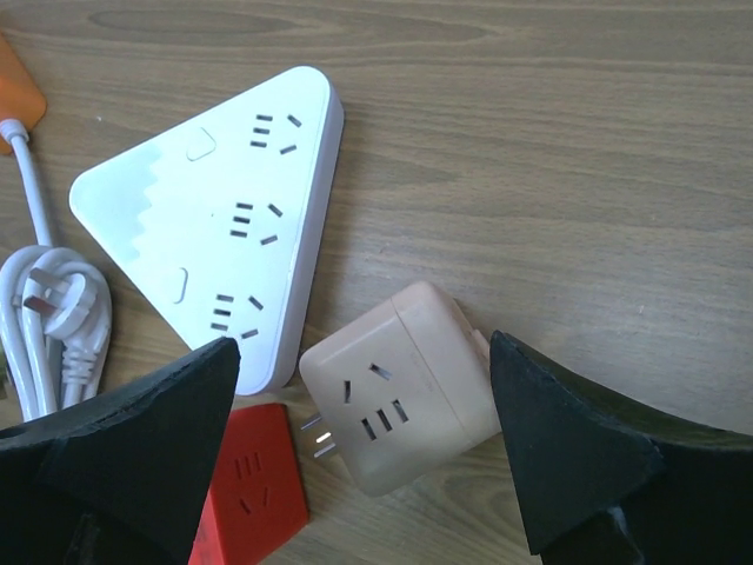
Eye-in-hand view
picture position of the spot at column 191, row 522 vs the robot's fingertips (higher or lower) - Lower.
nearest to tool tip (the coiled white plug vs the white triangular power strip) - The white triangular power strip.
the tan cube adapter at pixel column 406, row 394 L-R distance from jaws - Right: 1.4cm.
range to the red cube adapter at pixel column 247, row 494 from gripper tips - 8.3cm.
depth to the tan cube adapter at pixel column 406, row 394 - 15.2cm.
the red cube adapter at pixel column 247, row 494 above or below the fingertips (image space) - Below.
